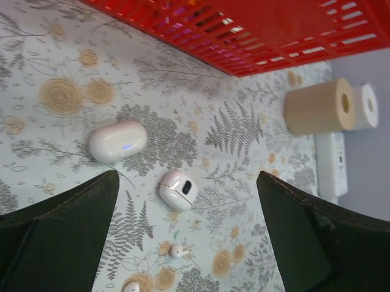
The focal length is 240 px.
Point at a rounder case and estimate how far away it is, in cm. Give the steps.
Position in the image: (177, 189)
Endpoints: (161, 180), (194, 200)
Size in the image = sqrt((194 - 161)^2 + (200 - 180)^2) = 39 px
True size: about 5.3 cm
Depth = focal length * true size / size in the image = 240 * 5.3 / 39 = 32.6 cm
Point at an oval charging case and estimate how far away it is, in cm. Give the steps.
Position in the image: (117, 142)
Endpoints: (89, 150), (146, 134)
Size in the image = sqrt((146 - 89)^2 + (150 - 134)^2) = 59 px
True size: about 6.6 cm
Depth = focal length * true size / size in the image = 240 * 6.6 / 59 = 26.8 cm
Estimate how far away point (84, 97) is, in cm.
26.1
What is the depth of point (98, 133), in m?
0.25
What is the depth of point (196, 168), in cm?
35.7
